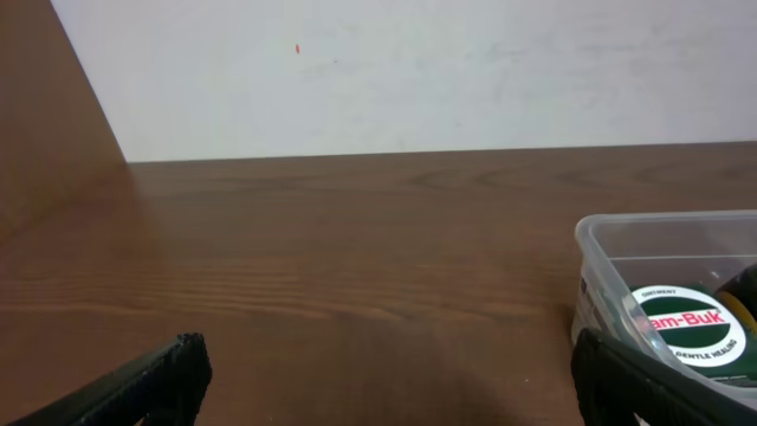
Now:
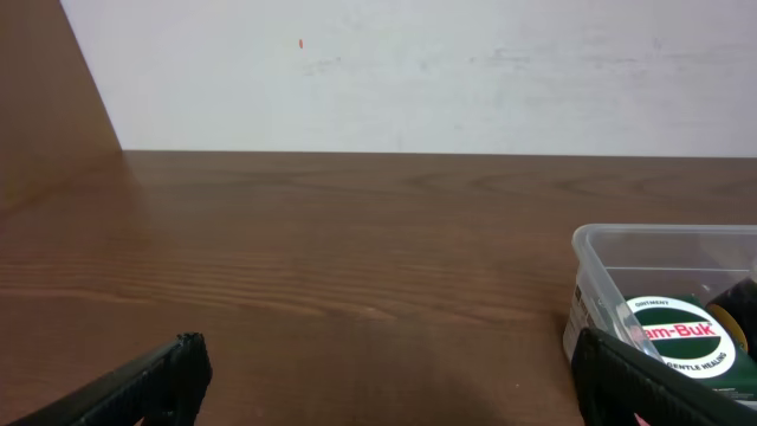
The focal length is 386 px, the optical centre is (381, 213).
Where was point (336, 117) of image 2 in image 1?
[336, 120]
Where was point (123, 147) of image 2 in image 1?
[127, 159]
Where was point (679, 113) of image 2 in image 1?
[681, 99]
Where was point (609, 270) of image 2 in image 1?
[614, 261]
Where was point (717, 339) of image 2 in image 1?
[726, 326]
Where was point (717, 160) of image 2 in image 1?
[722, 145]
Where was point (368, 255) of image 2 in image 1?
[372, 256]
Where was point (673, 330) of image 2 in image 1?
[681, 319]
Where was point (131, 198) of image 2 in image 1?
[137, 210]
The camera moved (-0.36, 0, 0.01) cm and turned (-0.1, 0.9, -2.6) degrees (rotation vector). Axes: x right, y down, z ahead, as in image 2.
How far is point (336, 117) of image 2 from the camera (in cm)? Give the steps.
In image 1: (336, 120)
Lens distortion: small
Corrected for the turn = (336, 120) rotated by (0.1, -0.9, 2.6) degrees = (334, 117)
Disparity in x = 334 - 336 = -2 px, too small to triangulate
Depth ≈ 60.4 cm
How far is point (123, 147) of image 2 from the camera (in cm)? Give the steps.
In image 1: (127, 159)
Lens distortion: small
Corrected for the turn = (127, 159) rotated by (0.1, -0.9, 2.6) degrees = (121, 146)
Disparity in x = 121 - 123 = -2 px, too small to triangulate
Depth ≈ 68.2 cm
